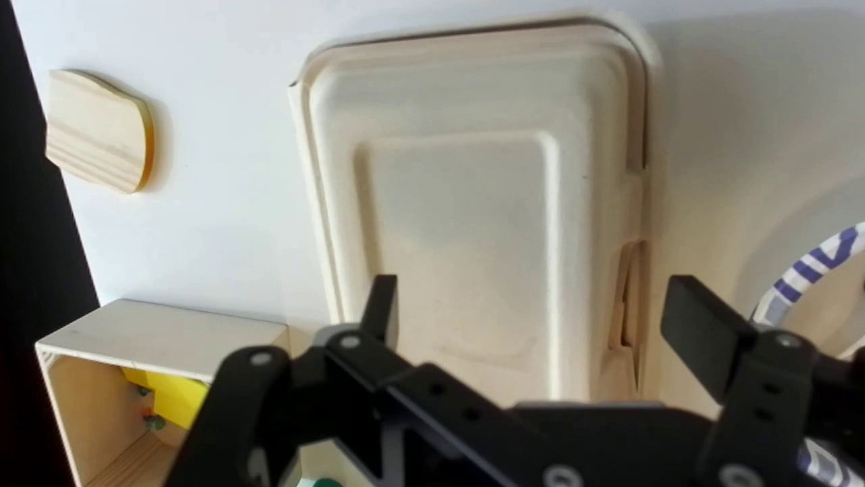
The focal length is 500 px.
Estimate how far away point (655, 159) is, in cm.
20.5
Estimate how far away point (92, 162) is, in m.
0.313
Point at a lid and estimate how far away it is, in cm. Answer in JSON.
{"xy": [470, 129], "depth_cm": 18.5}
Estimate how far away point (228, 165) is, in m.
0.297
